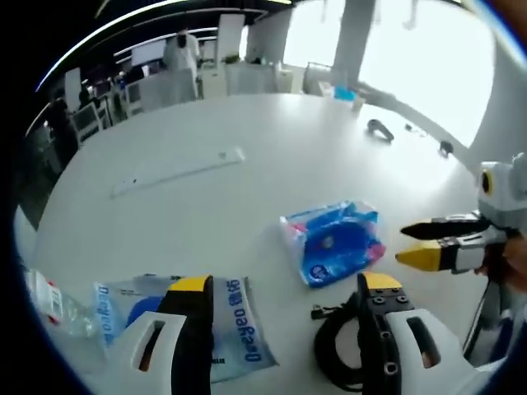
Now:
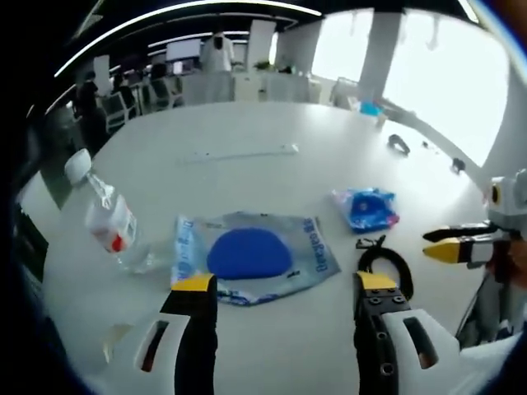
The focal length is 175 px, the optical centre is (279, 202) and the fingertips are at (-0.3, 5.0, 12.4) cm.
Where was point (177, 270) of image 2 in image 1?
[105, 342]
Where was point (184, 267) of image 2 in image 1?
[109, 339]
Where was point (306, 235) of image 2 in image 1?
[231, 310]
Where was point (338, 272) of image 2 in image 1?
[274, 365]
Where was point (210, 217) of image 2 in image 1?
[122, 280]
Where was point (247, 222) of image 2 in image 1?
[158, 288]
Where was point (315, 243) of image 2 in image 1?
[243, 325]
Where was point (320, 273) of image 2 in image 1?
[252, 363]
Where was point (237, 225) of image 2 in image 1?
[149, 292]
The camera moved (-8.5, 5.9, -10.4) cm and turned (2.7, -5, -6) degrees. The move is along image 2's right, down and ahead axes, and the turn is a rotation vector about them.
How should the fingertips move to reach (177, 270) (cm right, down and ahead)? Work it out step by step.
Match in image 1: (105, 342)
Lens distortion: too large to triangulate
Depth ≈ 17.8 cm
Right of the camera ≈ -12.7 cm
Down from the camera ≈ 8.5 cm
Offset = (right, down, depth) − fingertips = (-12.7, 8.5, 17.8) − (-0.3, 5.0, 12.4) = (-12.4, 3.5, 5.4) cm
Between the fingers? no
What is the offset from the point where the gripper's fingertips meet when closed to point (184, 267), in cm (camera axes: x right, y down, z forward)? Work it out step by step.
Match in image 1: (109, 339)
Lens distortion: too large to triangulate
Depth ≈ 18.6 cm
Right of the camera ≈ -12.1 cm
Down from the camera ≈ 8.3 cm
Offset = (right, down, depth) − fingertips = (-12.1, 8.3, 18.6) − (-0.3, 5.0, 12.4) = (-11.8, 3.3, 6.2) cm
Between the fingers? no
